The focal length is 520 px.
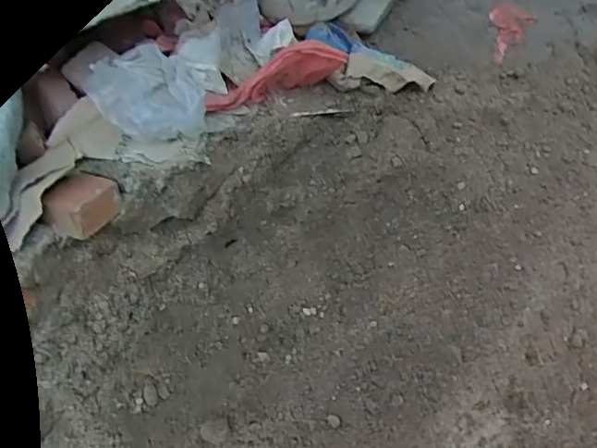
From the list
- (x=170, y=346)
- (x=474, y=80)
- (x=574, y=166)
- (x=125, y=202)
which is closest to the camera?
(x=125, y=202)

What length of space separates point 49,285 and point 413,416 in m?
0.526

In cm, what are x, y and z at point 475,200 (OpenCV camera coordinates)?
(29.4, -3.9, 86.0)

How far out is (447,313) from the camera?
77.4cm

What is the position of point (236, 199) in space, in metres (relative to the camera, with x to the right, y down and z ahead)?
(-0.098, -0.038, 0.809)

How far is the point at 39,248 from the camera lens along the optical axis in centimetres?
64.5

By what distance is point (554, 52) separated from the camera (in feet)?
3.674

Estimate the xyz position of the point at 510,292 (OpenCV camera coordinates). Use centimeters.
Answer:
(31.5, 10.2, 76.8)

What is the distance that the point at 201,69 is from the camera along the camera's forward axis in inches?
32.30

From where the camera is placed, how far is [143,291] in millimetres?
742

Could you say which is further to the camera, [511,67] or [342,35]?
[511,67]

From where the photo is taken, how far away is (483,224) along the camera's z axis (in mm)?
848

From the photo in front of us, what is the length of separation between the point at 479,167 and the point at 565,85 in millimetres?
385

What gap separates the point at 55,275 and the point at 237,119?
34.5 cm

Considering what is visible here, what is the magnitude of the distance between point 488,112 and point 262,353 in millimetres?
617

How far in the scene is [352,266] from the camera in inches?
34.56

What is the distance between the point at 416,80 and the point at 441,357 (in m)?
0.502

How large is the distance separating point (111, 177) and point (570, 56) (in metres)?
0.991

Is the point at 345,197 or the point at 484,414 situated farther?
the point at 345,197

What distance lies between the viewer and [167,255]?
29.78 inches

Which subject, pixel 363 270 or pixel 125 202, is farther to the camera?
pixel 363 270

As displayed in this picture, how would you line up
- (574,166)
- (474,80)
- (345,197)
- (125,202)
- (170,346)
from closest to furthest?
(125,202), (170,346), (345,197), (574,166), (474,80)

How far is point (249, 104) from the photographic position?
0.822m
